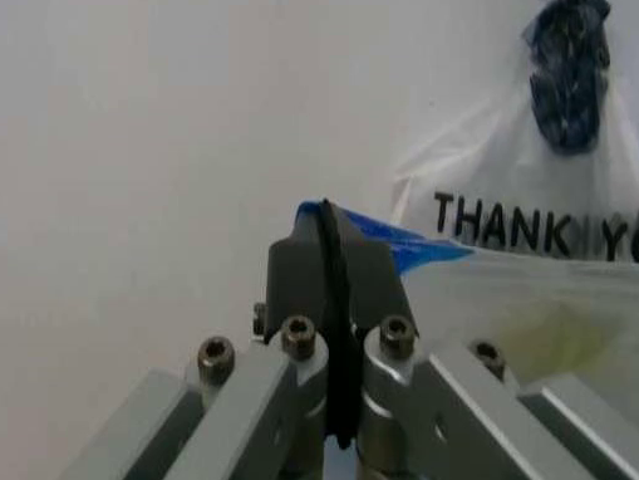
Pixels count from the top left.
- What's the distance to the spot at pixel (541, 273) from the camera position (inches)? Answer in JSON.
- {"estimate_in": 16.1}
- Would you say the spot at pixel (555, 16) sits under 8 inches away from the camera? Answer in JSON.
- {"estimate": false}
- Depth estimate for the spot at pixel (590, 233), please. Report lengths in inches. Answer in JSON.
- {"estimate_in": 16.0}
